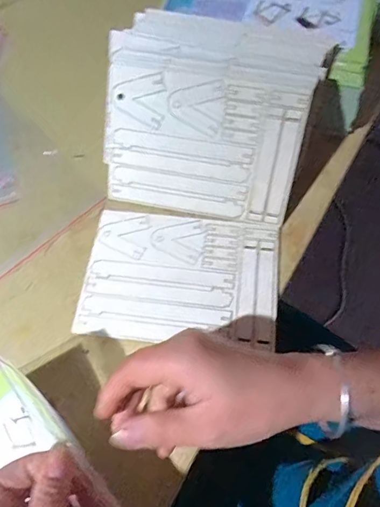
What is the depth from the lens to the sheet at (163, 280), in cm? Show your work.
Edge pixels: (86, 272), (277, 290)
Physical size across the view ≈ 18.2 cm
Size in pixels = √((277 - 86)² + (290 - 272)²) = 192 px
Focal length ≈ 400 px
Distance = focal length × physical size / size in pixels = 400 × 18.2 / 192 = 37.9 cm
